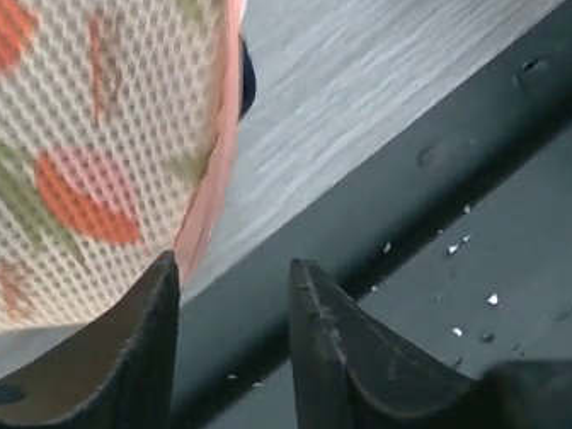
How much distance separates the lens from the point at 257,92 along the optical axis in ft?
0.718

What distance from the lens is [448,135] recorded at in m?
0.256

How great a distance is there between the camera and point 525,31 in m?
0.242

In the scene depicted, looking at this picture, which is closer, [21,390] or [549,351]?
[21,390]

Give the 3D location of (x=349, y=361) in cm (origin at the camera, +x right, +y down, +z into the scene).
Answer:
(0.8, 1.9, 8.9)

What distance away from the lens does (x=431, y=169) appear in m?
0.256

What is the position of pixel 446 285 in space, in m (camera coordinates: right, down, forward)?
(0.059, 0.026, 0.252)

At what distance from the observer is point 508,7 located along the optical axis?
238mm

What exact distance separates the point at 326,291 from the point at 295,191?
0.109 m

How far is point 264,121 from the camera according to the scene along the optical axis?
8.70 inches

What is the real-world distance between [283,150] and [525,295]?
0.370 feet

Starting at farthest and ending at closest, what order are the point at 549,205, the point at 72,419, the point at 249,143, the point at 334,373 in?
the point at 549,205 > the point at 249,143 > the point at 334,373 > the point at 72,419

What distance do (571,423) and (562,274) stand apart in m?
0.249

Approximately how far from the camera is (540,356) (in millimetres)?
268

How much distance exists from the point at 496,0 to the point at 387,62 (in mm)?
46

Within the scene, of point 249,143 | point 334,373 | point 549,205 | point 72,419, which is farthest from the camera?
point 549,205

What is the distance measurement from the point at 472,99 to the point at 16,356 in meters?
0.188

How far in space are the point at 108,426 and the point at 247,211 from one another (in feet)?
0.526

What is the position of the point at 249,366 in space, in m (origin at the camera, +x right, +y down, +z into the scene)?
(-0.013, 0.055, 0.242)

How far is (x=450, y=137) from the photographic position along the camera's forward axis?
0.844 feet

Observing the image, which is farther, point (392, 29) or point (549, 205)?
point (549, 205)

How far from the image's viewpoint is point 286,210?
0.229 metres

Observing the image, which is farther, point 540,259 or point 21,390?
point 540,259
